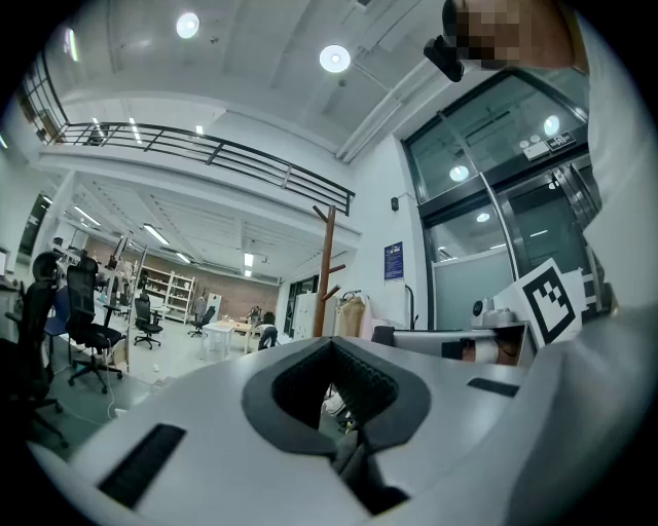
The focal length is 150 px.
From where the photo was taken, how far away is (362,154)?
126.70 inches

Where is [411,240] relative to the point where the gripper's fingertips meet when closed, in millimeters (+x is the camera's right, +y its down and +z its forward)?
(997, -308, 1639)

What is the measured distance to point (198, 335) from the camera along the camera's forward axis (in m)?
3.82

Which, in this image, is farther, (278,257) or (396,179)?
(278,257)

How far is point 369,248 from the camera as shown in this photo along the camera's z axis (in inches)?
94.38

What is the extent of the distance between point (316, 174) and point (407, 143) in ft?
6.82

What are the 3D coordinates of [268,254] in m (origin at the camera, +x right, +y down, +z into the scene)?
(-1.635, -0.205, 4.066)

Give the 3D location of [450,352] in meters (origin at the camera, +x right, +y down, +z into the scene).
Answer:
(0.095, 0.071, 0.092)

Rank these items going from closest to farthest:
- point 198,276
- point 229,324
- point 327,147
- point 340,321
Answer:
point 340,321, point 327,147, point 229,324, point 198,276

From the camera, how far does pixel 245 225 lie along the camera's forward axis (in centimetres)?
266.7

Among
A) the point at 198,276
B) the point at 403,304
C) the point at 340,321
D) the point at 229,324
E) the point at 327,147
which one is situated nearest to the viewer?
the point at 403,304

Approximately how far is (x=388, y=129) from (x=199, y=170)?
3464 millimetres

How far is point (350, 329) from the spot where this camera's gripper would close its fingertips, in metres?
1.61

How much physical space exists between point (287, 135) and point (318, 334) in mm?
4016

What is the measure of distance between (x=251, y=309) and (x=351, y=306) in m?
4.94

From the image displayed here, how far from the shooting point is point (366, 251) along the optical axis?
244.5cm

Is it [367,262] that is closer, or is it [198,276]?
[367,262]

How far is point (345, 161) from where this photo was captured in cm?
348.0

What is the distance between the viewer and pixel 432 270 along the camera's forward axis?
173.1cm

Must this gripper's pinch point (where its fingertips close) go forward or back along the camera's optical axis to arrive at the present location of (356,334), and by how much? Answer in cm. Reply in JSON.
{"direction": "forward", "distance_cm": 143.9}

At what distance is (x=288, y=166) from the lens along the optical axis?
8.428 feet

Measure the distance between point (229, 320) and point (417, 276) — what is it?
503.8 cm

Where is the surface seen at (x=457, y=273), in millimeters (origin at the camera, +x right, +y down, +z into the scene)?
(1484, 140, 1502)

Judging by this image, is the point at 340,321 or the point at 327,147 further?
the point at 327,147

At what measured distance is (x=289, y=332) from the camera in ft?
15.98

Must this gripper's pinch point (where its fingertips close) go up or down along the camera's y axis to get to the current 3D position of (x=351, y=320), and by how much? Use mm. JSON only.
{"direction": "down", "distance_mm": 574}

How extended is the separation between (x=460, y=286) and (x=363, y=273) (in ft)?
4.35
